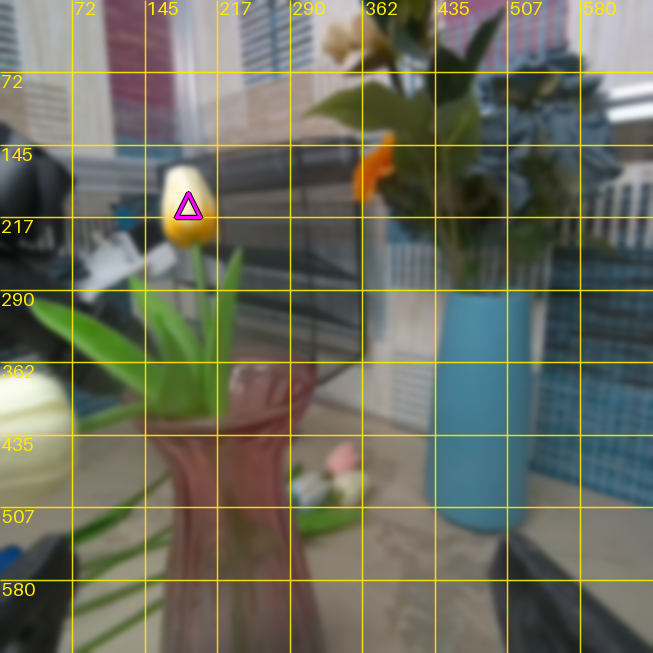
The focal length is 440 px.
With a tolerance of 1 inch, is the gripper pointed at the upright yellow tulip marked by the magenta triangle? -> no
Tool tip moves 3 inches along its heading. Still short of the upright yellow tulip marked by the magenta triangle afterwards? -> yes
